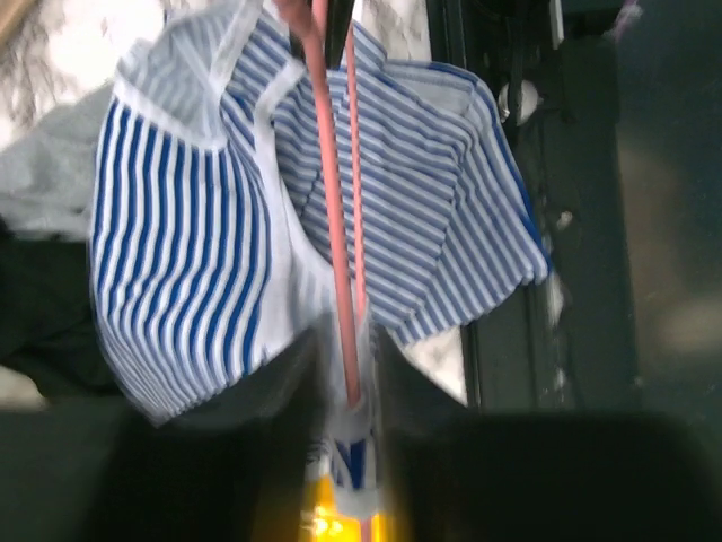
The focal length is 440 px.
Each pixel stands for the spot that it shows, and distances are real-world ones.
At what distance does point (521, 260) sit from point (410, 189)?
0.308 ft

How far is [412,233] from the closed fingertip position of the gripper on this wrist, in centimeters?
16.8

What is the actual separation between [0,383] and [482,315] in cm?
38.8

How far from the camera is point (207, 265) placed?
0.276 m

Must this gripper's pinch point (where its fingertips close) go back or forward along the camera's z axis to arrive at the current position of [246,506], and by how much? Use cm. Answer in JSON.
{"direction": "back", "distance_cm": 9.1}

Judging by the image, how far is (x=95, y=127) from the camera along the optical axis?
0.334m

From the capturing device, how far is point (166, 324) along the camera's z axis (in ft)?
0.851

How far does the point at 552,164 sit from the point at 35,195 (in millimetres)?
378

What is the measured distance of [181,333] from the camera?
25.9 cm

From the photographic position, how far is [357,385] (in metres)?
0.130

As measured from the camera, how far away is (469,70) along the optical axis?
1.111 feet

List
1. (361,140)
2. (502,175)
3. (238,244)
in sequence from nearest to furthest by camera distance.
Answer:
(238,244)
(361,140)
(502,175)

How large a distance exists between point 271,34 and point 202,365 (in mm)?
227

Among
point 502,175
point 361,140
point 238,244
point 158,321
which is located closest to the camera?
point 158,321

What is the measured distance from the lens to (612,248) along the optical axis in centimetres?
34.0

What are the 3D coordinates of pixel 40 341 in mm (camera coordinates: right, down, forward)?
(-211, 42, 284)

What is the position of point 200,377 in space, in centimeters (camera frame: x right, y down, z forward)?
(-9.6, 5.9, 25.9)

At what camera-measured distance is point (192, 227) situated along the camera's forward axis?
0.285m

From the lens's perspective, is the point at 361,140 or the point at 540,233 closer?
the point at 361,140

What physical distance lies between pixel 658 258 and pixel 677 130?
0.329 ft

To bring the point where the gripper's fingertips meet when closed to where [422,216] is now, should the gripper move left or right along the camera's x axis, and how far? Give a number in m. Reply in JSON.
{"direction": "right", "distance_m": 0.047}

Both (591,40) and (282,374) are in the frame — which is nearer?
(282,374)

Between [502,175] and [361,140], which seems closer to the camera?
[361,140]

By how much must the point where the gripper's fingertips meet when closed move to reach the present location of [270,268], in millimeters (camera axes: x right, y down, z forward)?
(-54, -24, 134)

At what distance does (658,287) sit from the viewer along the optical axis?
340 mm

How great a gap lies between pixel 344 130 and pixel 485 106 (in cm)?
11.0

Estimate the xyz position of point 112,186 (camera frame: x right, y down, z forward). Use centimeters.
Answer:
(-16.2, -5.8, 28.2)
